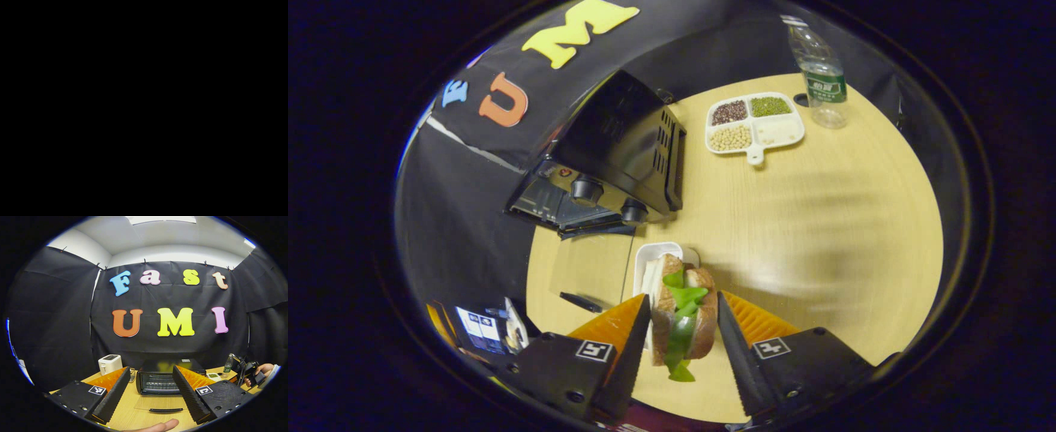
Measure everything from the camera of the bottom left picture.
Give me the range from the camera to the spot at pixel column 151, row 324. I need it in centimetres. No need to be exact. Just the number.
86
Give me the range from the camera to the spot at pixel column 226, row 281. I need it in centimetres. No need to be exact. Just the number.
69
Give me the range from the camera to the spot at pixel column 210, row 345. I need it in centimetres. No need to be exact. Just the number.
69
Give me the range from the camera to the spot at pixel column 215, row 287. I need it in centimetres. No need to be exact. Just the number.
74
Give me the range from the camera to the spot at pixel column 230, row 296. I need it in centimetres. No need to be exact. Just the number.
66
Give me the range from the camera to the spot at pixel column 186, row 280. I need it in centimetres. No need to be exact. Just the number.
87
